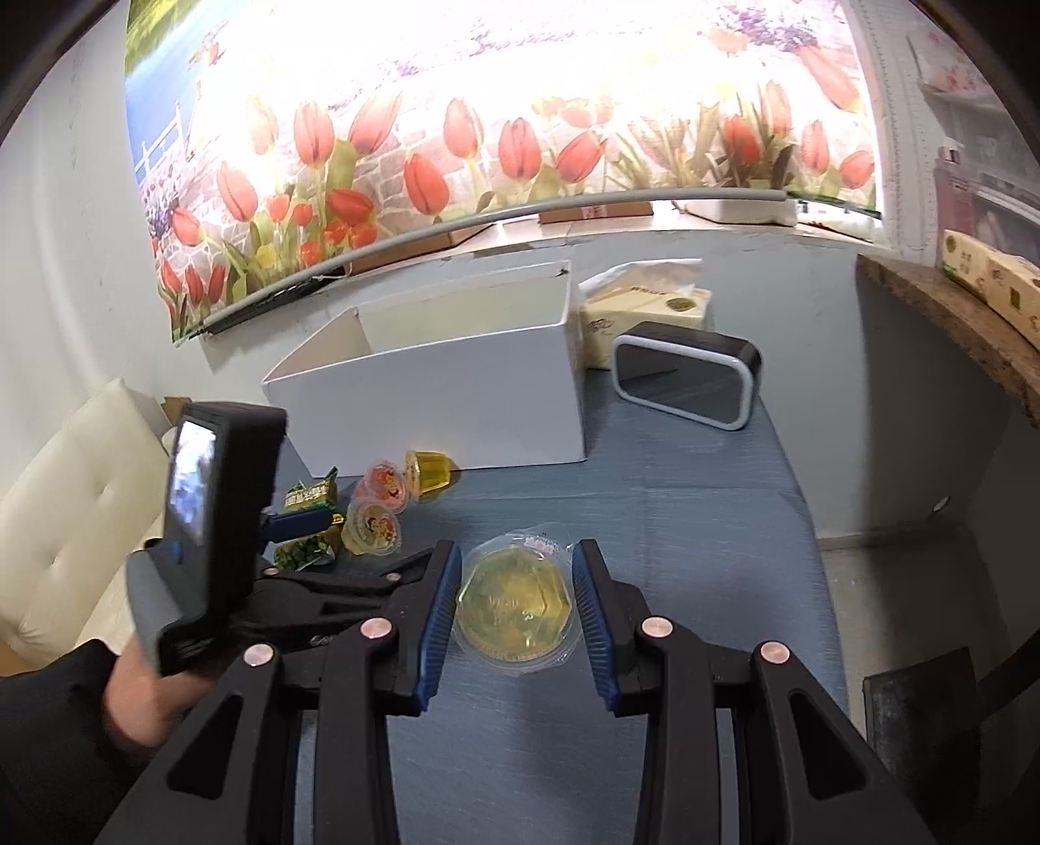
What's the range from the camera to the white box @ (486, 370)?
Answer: 28.3 cm
